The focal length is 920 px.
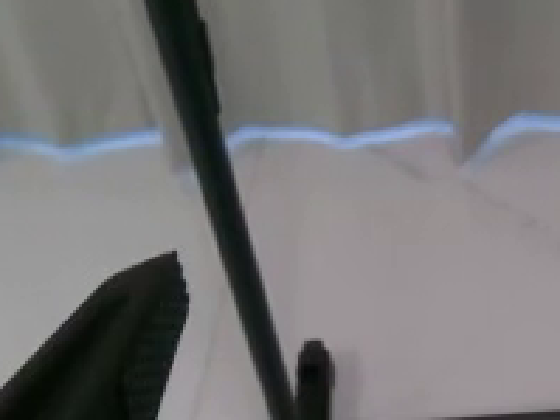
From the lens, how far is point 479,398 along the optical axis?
968 millimetres

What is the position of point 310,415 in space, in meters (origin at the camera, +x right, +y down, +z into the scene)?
(0.036, 0.217, 0.953)

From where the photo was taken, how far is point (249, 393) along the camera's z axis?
103.6 cm

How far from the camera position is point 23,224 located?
4.483ft

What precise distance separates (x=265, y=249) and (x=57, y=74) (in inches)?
17.28

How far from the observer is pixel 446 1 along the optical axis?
47.83 inches

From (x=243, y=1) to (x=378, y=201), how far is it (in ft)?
1.105

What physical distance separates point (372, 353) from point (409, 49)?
0.488 meters

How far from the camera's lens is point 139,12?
4.101 feet

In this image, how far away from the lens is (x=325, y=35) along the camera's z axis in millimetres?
1318

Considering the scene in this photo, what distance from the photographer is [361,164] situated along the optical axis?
1.358 m

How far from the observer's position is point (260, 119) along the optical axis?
4.738 feet

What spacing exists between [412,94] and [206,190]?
0.822 metres

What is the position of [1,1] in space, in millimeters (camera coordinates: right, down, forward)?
(-365, -279, 1368)

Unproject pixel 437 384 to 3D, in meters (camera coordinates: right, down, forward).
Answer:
(0.179, 0.195, 0.994)

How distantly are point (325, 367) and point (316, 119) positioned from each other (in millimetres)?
512

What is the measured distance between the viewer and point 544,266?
1.121 metres

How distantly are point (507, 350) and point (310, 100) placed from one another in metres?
0.541
